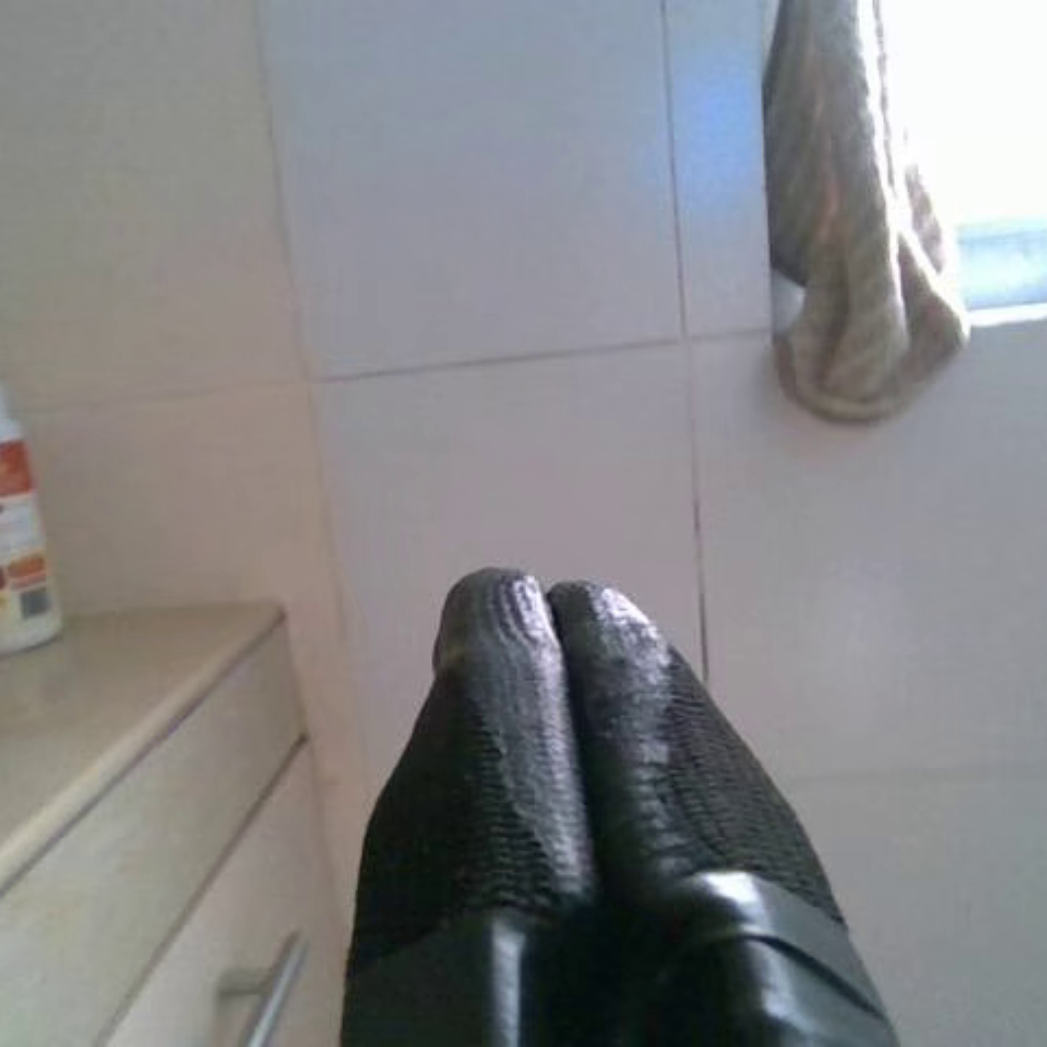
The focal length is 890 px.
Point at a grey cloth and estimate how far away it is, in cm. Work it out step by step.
Position in the image: (858, 234)
Edges: (771, 214), (932, 204)
Size in pixels = sqrt((932 - 771)**2 + (214 - 204)**2) = 161 px
Physical size ~ 10.0 cm
Depth = focal length * physical size / size in pixels = 890 * 10.0 / 161 = 55.3 cm
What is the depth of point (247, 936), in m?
0.533
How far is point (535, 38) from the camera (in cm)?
57.3
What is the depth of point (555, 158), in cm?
58.7
